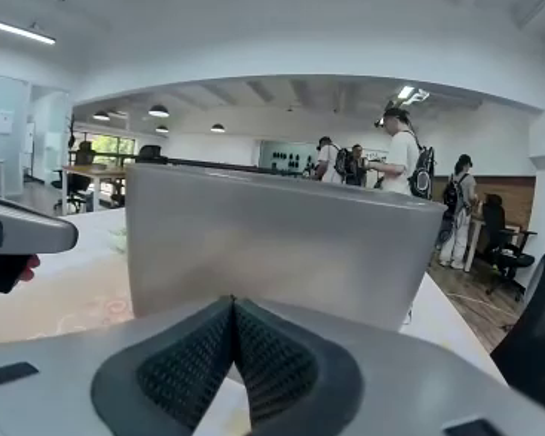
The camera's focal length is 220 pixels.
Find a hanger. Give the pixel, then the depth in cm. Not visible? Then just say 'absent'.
absent
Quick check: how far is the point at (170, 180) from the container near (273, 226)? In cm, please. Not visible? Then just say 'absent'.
approximately 10.5 centimeters
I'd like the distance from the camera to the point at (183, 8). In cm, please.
approximately 239.3 centimeters
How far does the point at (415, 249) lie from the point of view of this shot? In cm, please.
approximately 15.6 centimeters
